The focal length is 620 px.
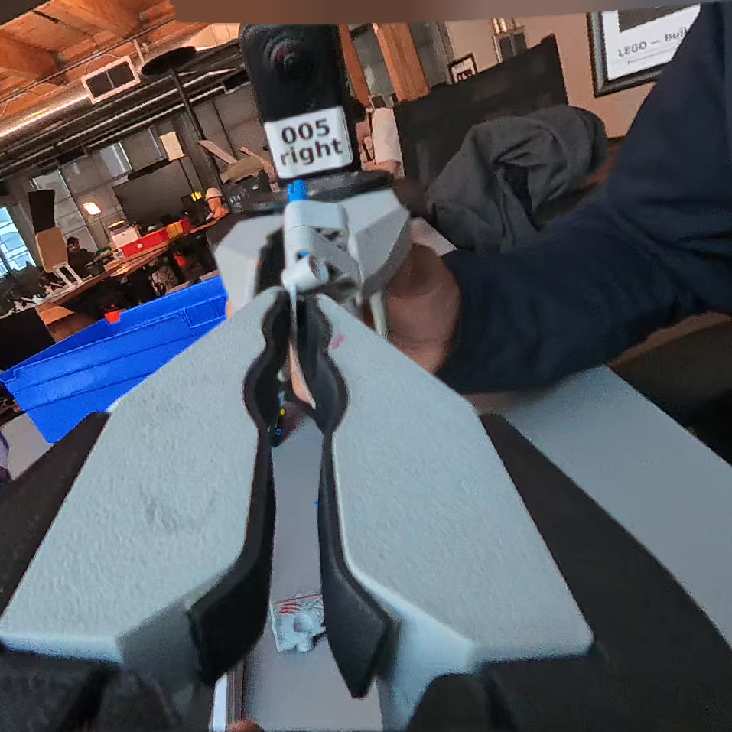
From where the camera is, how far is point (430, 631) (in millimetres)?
67

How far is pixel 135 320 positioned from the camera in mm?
847

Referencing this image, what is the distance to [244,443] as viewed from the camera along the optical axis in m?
0.089

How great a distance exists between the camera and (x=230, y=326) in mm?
113

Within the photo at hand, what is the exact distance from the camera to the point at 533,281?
0.387 meters

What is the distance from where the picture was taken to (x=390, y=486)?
3.29 inches

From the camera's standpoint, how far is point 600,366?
414mm

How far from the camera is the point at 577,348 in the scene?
0.394m

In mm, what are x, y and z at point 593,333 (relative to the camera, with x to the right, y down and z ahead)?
(136, -20, 396)

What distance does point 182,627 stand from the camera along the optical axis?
65mm
